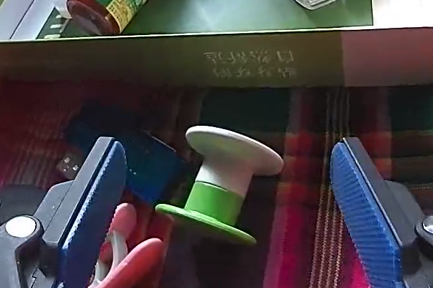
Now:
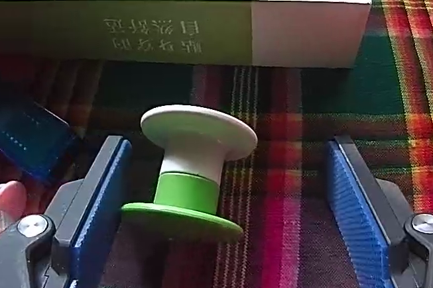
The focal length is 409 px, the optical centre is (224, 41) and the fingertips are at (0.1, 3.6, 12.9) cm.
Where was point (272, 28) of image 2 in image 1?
[361, 51]
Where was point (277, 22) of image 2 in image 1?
[365, 45]
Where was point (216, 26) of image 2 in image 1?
[309, 53]
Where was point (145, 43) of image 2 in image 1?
[244, 71]
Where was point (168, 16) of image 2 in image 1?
[264, 47]
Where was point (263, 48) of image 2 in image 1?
[354, 70]
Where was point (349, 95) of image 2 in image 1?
out of view
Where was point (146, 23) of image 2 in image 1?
[244, 54]
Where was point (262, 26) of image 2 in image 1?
[351, 50]
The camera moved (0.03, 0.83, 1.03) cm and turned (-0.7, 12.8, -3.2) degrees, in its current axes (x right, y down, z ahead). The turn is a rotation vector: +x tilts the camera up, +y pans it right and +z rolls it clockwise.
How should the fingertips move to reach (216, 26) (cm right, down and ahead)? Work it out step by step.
In image 1: (309, 53)
Lens distortion: small
Without the rotation = (309, 53) rotated by (0.7, -12.8, 3.2) degrees = (216, 50)
Parallax in y = 50 - 26 = 24 px
Pixels from centre = 50 - 41 = 9 px
Depth = (focal length · move down - pixels from centre · move ahead) / parallax = (409 · 0.83 - 9 · 1.03) / 24 = (339.47 - 9.27) / 24 = 330.2 / 24 = 13.8 cm
Right of the camera = (x - centre x) · depth / focal length = (216 - 224) · 13.8 / 409 = -0.3 cm
Down from the camera = (y - centre y) · depth / focal length = (26 - 41) · 13.8 / 409 = -0.5 cm
Offset = (right, down, depth) - fingertips = (-0.3, -0.5, 13.8) - (0.1, 3.6, 12.9) = (-0.4, -4.1, 0.9) cm
Would the fingertips close on that exact spot? no
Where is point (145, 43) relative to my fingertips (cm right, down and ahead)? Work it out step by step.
In image 1: (244, 71)
Lens distortion: small
Without the rotation = (244, 71) rotated by (0.7, -12.8, 3.2) degrees = (150, 65)
Parallax in y = 65 - 43 = 22 px
Pixels from centre = 65 - 41 = 24 px
Depth = (focal length · move down - pixels from centre · move ahead) / parallax = (409 · 0.83 - 24 · 1.03) / 22 = (339.47 - 24.72) / 22 = 314.75 / 22 = 14.3 cm
Right of the camera = (x - centre x) · depth / focal length = (145 - 224) · 14.3 / 409 = -2.8 cm
Down from the camera = (y - centre y) · depth / focal length = (43 - 41) · 14.3 / 409 = 0.1 cm
Offset = (right, down, depth) - fingertips = (-2.8, 0.1, 14.3) - (0.1, 3.6, 12.9) = (-2.9, -3.5, 1.4) cm
Would the fingertips close on that exact spot? no
